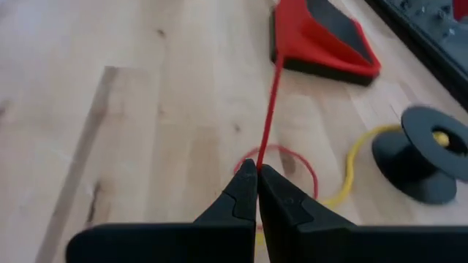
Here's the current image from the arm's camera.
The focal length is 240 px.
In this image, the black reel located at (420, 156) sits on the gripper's right.
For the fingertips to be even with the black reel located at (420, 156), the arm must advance 41 millimetres.
